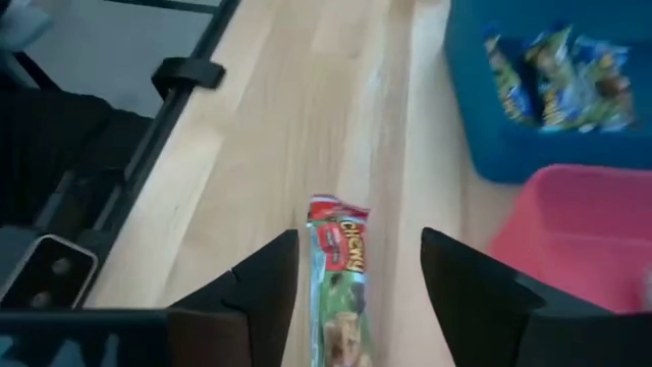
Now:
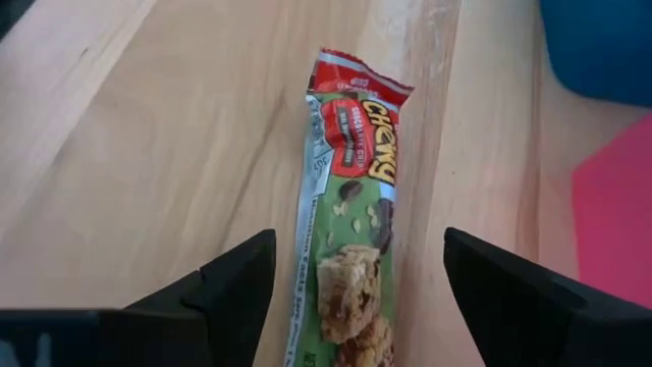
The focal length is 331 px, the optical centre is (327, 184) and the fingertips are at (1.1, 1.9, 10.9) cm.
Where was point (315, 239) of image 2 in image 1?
[320, 310]
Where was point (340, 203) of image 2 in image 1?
[332, 287]
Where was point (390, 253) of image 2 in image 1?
[365, 315]
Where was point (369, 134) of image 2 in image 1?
[344, 244]
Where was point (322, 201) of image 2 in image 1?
[322, 287]
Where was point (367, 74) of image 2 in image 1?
[342, 204]
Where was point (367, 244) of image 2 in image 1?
[349, 310]
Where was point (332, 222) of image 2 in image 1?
[328, 300]
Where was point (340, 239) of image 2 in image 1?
[334, 309]
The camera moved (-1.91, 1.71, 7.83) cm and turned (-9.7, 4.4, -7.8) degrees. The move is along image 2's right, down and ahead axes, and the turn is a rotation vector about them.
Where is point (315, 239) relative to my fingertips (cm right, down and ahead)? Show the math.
Match in image 1: (320, 310)
Lens distortion: small
Corrected for the turn = (320, 310) rotated by (9.7, -4.4, 7.8) degrees = (283, 246)
Shift in x = 283 - 315 = -32 px
Pixels from centre = 283 - 327 = -44 px
Depth = (focal length × move right - pixels from centre × move ahead) / shift = (331 × (-1.91) - (-44) × 7.83) / (-32) = (-632.21 - (-344.52)) / (-32) = -287.69 / (-32) = 9.0 cm
Right of the camera = (x - centre x) × depth / focal length = (315 - 327) × 9.0 / 331 = -0.3 cm
Down from the camera = (y - centre y) × depth / focal length = (239 - 184) × 9.0 / 331 = 1.5 cm
Offset = (right, down, depth) - fingertips = (-0.3, 1.5, 9.0) - (1.1, 1.9, 10.9) = (-1.4, -0.4, -1.9) cm
Between the fingers? maybe
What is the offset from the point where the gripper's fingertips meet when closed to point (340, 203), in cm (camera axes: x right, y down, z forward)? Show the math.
Match in image 1: (332, 287)
Lens distortion: small
Corrected for the turn = (332, 287) rotated by (9.7, -4.4, 7.8) degrees = (297, 226)
Shift in x = 297 - 340 = -43 px
Pixels from centre = 297 - 327 = -30 px
Depth = (focal length × move right - pixels from centre × move ahead) / shift = (331 × (-1.91) - (-30) × 7.83) / (-43) = (-632.21 - (-234.9)) / (-43) = -397.31 / (-43) = 9.2 cm
Right of the camera = (x - centre x) × depth / focal length = (340 - 327) × 9.2 / 331 = 0.4 cm
Down from the camera = (y - centre y) × depth / focal length = (203 - 184) × 9.2 / 331 = 0.5 cm
Offset = (right, down, depth) - fingertips = (0.4, 0.5, 9.2) - (1.1, 1.9, 10.9) = (-0.7, -1.4, -1.7) cm
Between the fingers? no
